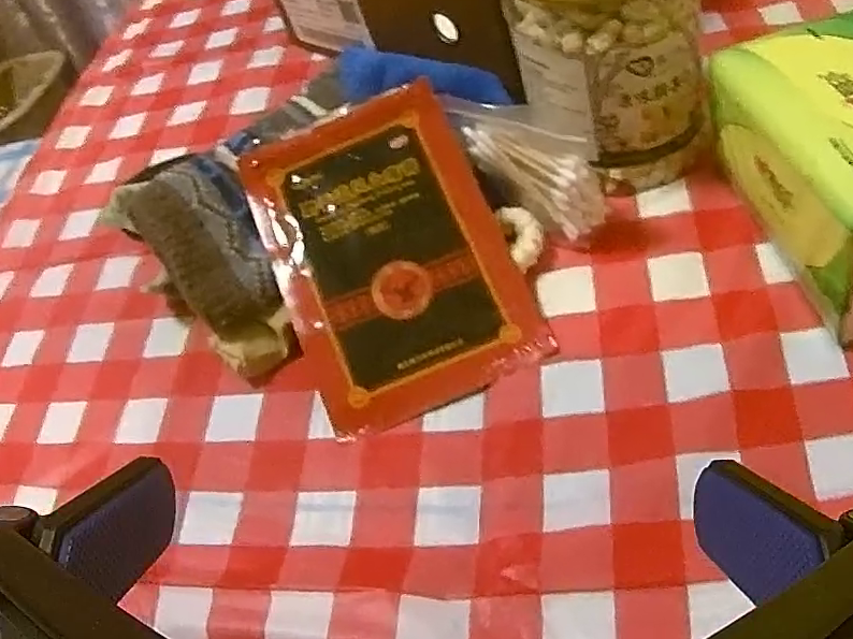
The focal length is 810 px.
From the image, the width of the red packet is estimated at 0.107 metres.
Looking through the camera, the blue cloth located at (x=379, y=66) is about 0.499 metres away.
